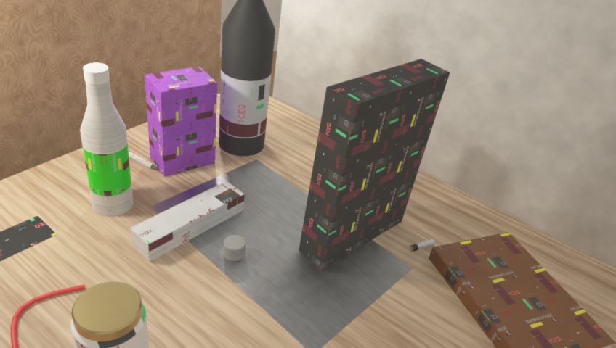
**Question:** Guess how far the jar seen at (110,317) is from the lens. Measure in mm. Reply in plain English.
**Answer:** It's about 488mm away.

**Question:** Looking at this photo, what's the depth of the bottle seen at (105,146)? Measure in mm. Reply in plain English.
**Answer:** Roughly 683mm from the viewpoint.

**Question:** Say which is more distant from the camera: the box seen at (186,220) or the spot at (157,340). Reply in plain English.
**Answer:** the box seen at (186,220)

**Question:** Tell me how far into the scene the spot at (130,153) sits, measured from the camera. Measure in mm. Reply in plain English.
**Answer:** Depth: 876mm.

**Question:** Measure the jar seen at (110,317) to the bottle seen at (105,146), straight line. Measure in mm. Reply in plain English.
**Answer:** Straight line: 278mm.

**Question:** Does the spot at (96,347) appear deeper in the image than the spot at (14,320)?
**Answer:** no

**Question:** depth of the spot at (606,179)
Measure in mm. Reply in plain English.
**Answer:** About 890mm.

